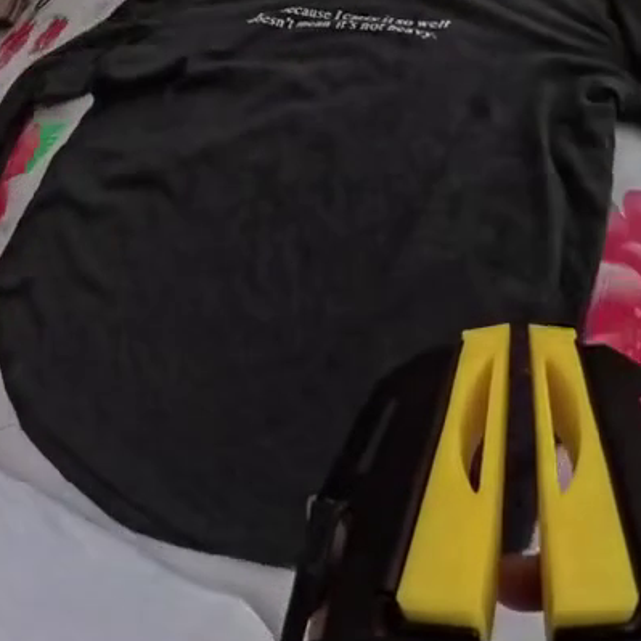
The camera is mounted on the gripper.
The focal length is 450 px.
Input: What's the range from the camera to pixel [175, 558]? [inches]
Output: 12.7 in
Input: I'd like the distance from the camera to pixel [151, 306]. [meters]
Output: 0.391 m
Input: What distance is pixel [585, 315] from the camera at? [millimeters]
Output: 260 mm
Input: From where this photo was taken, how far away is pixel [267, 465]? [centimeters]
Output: 31.4 cm
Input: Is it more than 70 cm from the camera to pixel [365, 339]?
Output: no
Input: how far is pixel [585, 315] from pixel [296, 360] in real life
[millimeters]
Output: 204 mm
